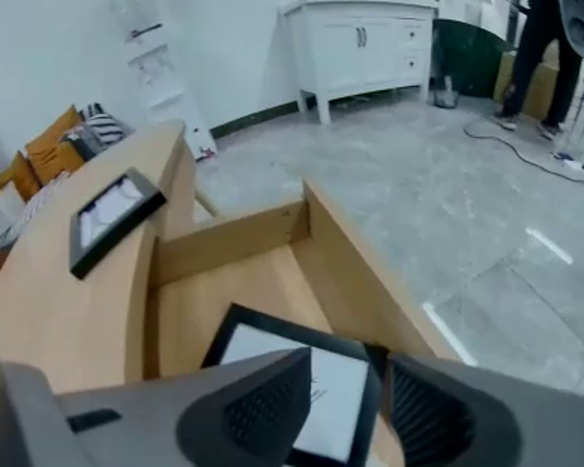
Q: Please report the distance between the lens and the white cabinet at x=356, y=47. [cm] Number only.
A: 113.5
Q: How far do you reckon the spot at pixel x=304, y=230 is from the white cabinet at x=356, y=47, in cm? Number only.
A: 144.7
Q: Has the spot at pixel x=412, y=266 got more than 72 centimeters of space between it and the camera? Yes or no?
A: No.
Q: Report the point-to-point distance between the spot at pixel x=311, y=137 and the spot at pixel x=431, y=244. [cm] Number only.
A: 98.5
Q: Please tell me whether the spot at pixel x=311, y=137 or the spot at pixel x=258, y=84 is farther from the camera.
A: spot at pixel x=258, y=84
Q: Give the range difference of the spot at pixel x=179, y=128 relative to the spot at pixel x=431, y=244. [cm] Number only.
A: -14.1
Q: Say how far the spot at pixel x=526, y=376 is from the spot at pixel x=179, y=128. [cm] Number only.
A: 91.7
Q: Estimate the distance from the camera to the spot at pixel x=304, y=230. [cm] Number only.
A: 29.8
